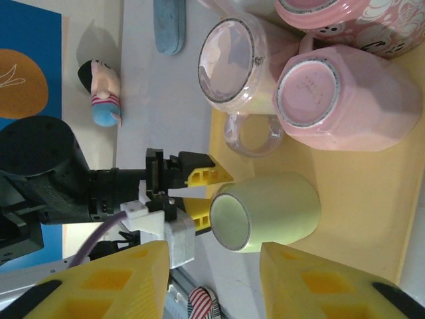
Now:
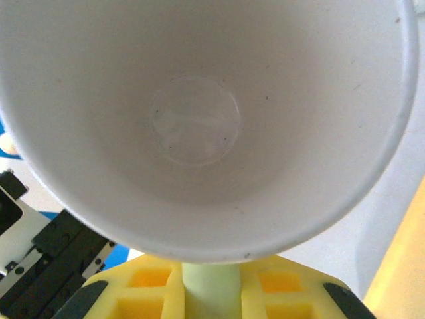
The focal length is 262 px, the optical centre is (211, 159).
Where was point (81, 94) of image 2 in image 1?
out of view
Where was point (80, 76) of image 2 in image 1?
out of view
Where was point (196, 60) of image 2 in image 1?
out of view
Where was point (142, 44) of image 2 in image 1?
out of view
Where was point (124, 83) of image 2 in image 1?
out of view
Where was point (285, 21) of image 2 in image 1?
out of view
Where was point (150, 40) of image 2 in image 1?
out of view
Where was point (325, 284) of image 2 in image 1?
on the gripper
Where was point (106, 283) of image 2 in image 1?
on the gripper
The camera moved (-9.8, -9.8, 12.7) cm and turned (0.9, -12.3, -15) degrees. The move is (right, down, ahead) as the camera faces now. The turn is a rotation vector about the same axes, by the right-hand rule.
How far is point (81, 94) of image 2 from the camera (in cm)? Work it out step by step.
In image 1: out of view, so can't triangulate
Estimated depth ≈ 7.5 cm
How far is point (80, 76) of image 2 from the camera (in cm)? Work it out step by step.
In image 1: out of view, so can't triangulate
Estimated depth ≈ 7.5 cm
